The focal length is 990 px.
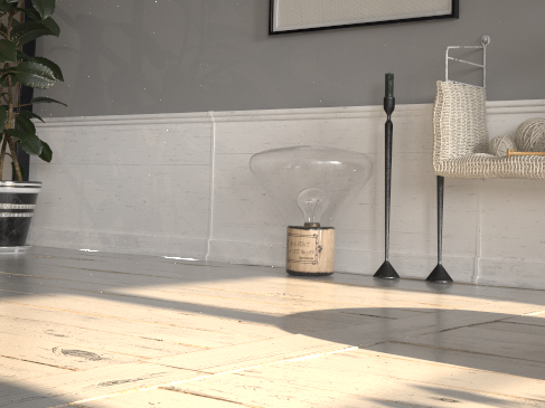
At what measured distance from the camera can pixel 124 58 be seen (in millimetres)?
4353

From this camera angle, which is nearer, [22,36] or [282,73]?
[282,73]

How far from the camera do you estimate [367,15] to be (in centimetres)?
354

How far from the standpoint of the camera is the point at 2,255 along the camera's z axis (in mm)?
3941

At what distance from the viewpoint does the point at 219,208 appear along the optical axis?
399 centimetres

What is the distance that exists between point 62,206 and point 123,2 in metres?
0.98

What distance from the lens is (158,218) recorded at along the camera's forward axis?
4.21m

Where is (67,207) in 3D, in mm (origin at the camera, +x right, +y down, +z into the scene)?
(-939, 12, 4569)

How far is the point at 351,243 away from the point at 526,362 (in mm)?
1874

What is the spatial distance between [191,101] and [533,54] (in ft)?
4.92

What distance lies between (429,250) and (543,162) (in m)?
0.69

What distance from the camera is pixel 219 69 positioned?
13.1 feet

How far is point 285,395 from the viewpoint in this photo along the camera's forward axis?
4.62 ft

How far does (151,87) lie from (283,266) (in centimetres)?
105

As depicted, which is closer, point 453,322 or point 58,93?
point 453,322

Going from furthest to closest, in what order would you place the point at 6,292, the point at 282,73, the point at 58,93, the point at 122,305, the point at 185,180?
the point at 58,93
the point at 185,180
the point at 282,73
the point at 6,292
the point at 122,305

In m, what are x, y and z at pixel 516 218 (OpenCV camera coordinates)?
(0.79, 0.04, 3.21)

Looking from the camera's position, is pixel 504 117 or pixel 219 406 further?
pixel 504 117

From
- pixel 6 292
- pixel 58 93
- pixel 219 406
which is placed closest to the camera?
pixel 219 406

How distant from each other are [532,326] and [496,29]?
1344 mm

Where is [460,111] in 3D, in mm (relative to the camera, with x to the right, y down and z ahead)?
(588, -290, 3079)

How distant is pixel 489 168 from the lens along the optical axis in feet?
9.65

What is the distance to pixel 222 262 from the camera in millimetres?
3932
